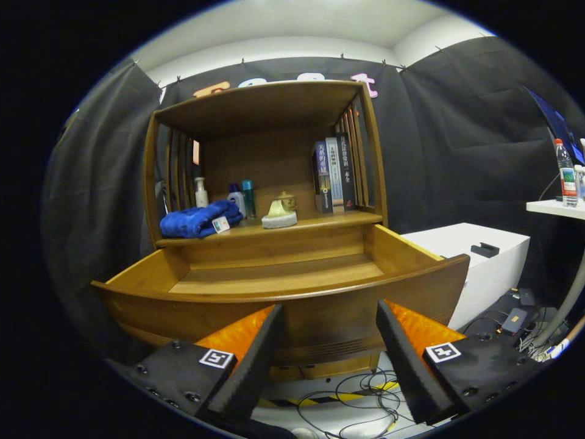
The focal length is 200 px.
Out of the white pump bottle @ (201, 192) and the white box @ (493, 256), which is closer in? white box
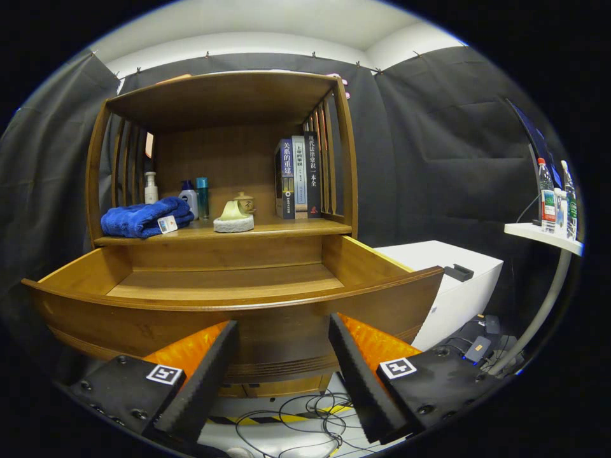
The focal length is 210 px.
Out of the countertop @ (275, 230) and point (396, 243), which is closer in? countertop @ (275, 230)
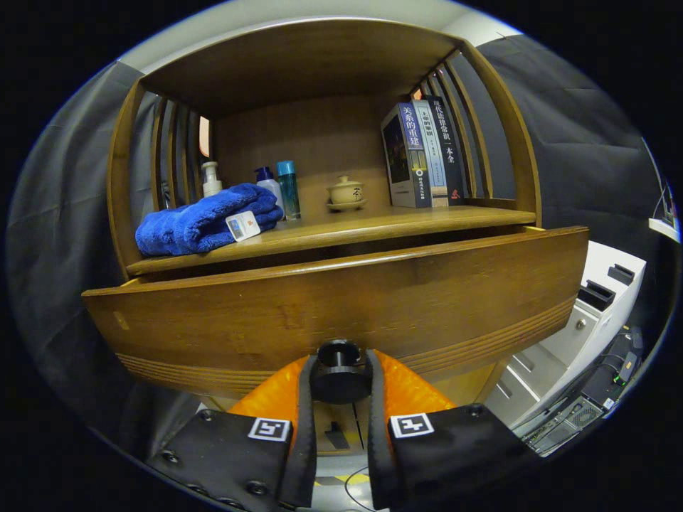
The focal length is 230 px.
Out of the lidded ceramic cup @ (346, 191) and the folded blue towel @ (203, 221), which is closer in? folded blue towel
